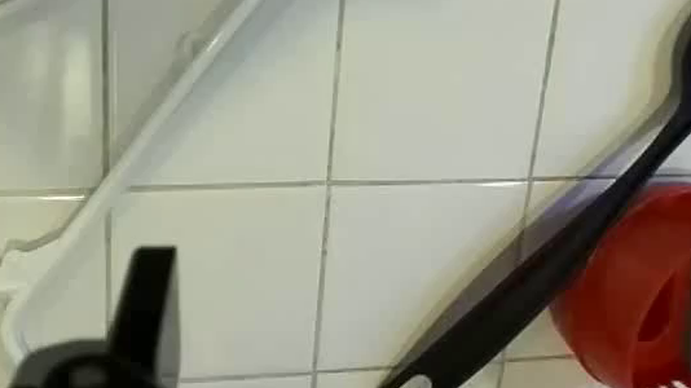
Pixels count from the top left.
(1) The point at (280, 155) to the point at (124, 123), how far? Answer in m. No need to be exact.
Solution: 0.08 metres
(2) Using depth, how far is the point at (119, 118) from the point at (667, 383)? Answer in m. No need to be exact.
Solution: 0.33 metres
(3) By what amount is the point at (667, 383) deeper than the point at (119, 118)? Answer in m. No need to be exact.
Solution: 0.11 metres
